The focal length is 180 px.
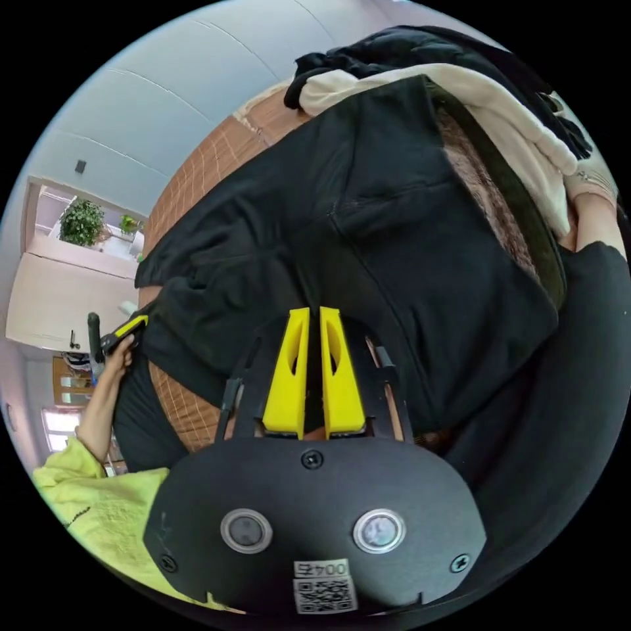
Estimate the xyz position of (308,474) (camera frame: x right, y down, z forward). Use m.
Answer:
(-0.003, 0.042, 0.041)

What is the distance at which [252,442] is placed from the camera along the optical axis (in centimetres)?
4.8

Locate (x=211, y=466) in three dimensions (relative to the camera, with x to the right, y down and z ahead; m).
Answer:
(-0.032, 0.044, 0.040)

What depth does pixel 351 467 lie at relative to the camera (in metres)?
0.04

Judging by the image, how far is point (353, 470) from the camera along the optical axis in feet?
0.14

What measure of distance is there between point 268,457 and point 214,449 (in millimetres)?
18

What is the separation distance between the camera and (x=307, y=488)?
0.125 feet

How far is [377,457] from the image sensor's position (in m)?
0.04

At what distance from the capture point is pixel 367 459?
0.04 meters

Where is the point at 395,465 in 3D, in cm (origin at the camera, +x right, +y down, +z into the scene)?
(2.2, 4.2, 4.1)

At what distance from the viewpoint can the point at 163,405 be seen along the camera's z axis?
8.05 inches

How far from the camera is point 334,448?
47 millimetres

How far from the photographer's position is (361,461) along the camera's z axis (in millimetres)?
43
